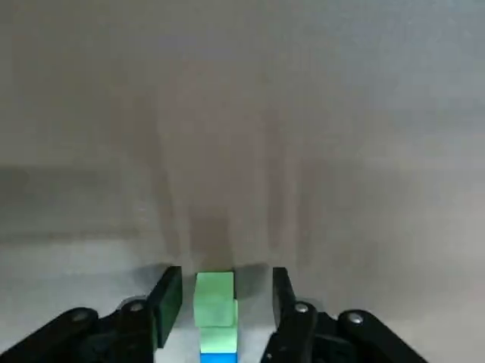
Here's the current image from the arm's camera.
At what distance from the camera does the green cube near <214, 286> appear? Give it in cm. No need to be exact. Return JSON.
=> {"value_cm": 15}
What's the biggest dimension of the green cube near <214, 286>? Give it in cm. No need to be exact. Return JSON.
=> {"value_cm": 3}
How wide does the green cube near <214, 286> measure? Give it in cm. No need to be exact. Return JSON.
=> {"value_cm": 2}
